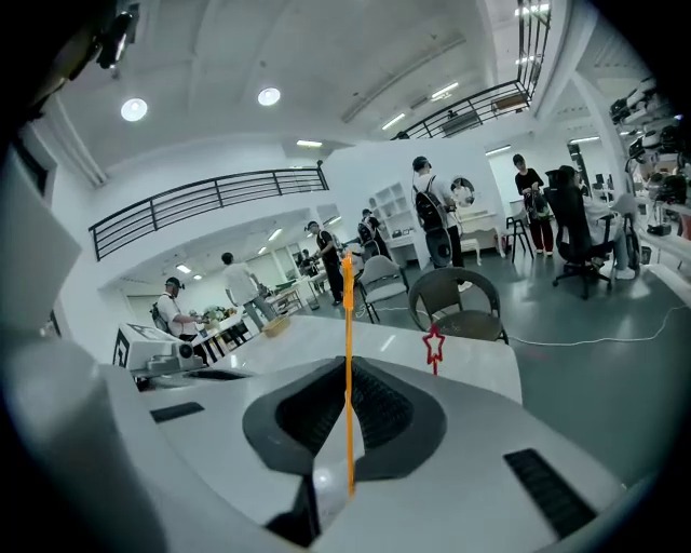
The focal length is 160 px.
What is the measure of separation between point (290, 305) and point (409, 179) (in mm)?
4041

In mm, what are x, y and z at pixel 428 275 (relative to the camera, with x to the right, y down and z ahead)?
(533, -12, 1012)

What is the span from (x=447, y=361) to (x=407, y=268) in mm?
3545

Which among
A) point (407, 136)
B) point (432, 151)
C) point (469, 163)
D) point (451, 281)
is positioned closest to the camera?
point (451, 281)

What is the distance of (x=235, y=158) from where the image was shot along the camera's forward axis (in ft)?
10.260

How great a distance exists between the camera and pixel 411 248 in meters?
3.547

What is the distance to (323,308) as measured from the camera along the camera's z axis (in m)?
3.427

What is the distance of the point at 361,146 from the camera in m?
3.291

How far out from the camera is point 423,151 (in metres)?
2.529

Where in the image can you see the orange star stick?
(349, 347)

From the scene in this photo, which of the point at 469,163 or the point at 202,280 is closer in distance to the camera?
the point at 469,163

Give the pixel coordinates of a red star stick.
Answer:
(434, 347)

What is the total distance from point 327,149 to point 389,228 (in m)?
4.672

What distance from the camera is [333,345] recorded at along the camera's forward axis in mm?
558

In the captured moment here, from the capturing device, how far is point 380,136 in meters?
6.040

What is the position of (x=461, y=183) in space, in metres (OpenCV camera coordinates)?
(2.050, -1.704, 2.335)

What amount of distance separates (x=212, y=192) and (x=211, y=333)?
3263 mm

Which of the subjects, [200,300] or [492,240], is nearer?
[492,240]

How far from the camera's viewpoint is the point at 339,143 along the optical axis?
16.917 feet
